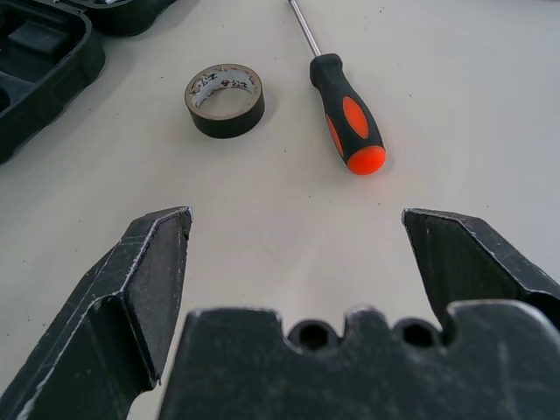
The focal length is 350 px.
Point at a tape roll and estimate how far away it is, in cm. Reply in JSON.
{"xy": [222, 76], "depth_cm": 24.1}
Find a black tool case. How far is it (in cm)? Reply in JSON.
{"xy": [51, 52], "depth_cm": 26.0}
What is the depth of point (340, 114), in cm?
20.9
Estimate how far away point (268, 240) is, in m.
0.195
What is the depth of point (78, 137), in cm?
23.8
